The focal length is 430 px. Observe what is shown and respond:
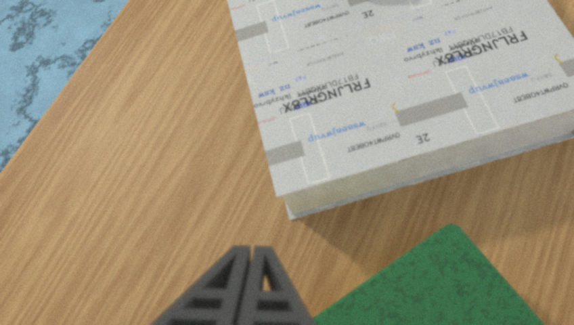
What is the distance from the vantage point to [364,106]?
0.16m

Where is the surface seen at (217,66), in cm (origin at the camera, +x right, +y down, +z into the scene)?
(-3.5, -4.8, 21.7)

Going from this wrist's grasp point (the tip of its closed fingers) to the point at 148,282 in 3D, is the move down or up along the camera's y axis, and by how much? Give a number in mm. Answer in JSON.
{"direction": "down", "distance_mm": 28}

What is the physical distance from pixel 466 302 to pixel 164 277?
0.377ft

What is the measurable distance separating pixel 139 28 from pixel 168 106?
57mm

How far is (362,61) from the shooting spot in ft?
0.55

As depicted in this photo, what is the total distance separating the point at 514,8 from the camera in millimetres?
166

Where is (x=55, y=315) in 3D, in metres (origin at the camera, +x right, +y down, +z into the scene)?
(-0.096, 0.064, 0.178)

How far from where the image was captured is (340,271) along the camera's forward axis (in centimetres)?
16.6

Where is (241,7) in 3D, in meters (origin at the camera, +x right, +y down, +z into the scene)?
(-0.020, -0.068, 0.190)

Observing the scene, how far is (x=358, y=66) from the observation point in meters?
0.17

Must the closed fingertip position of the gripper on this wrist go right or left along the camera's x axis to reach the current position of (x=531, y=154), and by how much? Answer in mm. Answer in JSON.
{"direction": "right", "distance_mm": 106}

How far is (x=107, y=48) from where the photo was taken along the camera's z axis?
0.771 feet

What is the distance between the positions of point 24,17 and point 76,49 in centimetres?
23.9

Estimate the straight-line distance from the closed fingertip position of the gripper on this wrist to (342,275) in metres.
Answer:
0.07

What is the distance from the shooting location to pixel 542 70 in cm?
15.3

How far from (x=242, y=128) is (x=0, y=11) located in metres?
1.40

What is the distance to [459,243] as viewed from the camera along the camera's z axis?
13.7cm

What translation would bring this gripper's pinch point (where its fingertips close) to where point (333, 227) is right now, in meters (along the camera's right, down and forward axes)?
(0.027, 0.004, 0.071)

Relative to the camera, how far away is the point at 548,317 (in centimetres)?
14.9

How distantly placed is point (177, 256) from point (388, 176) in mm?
93

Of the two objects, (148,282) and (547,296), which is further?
(148,282)
